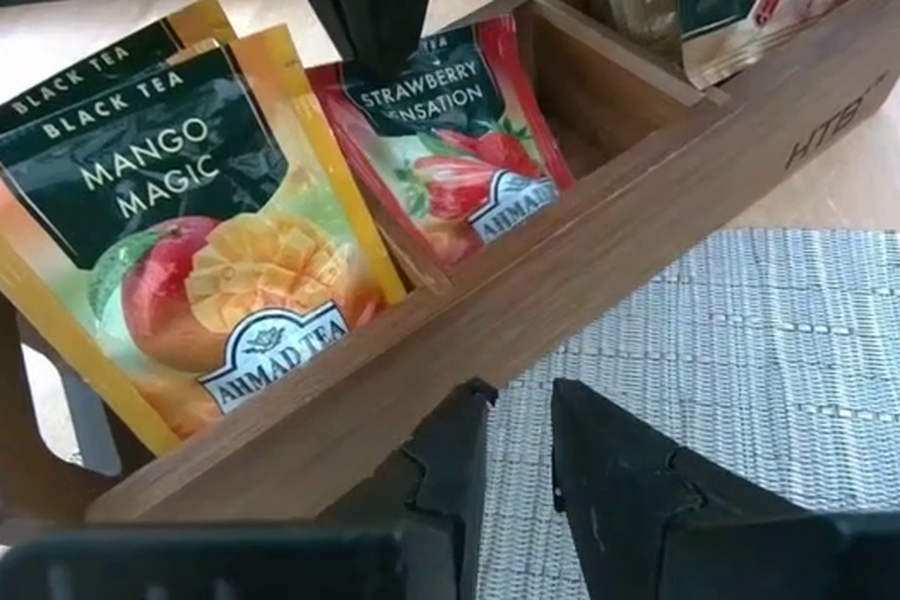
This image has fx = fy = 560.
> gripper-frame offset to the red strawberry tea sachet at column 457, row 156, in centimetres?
Go 1.1 centimeters left, 4.1 centimeters up and 5.1 centimeters forward.
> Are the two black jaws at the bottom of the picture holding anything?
No, there is nothing gripped between them.
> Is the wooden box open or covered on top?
Open on top
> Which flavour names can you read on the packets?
Mango Magic and Strawberry Sensation
